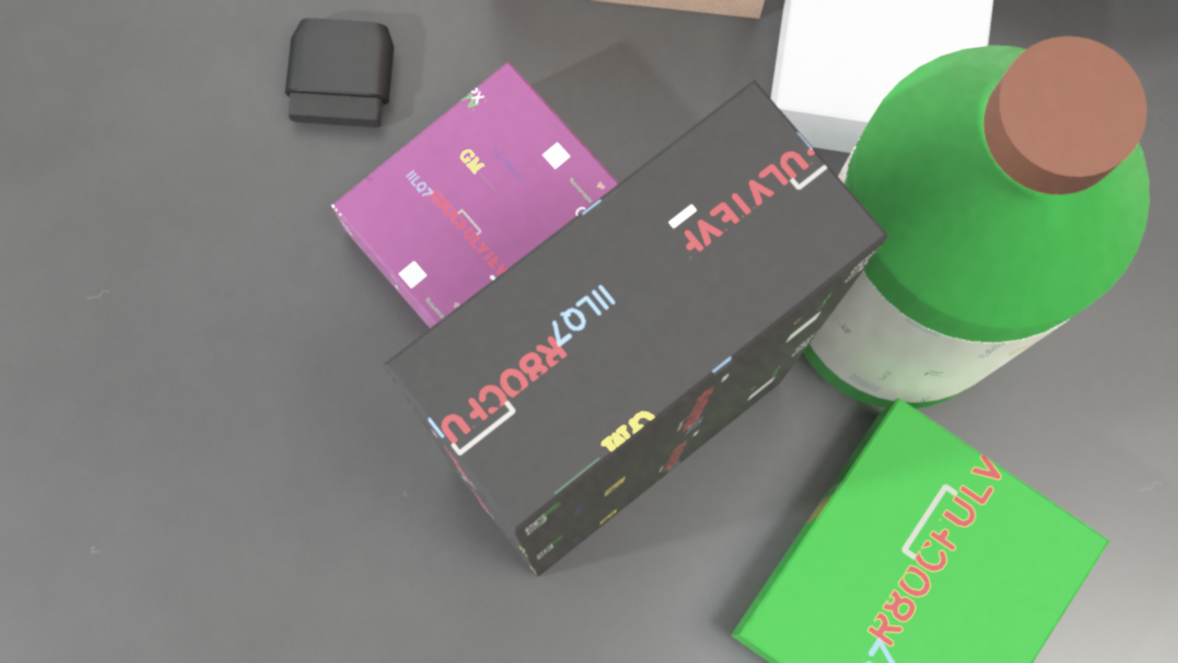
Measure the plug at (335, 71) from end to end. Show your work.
Real size ≈ 3.3 cm
Opposite edges: (287, 68), (391, 75)
Apparent size = sqrt((391 - 287)^2 + (75 - 68)^2) = 104 px
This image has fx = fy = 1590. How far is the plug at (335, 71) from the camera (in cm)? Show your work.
Distance from the camera = focal length * real size / apparent size = 1590 * 3.3 / 104 = 50.5 cm
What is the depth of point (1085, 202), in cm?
34.4
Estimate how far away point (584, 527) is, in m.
0.433
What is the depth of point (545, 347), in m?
0.313
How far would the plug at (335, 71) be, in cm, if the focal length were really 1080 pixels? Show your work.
Distance from the camera = focal length * real size / apparent size = 1080 * 3.3 / 104 = 34.3 cm
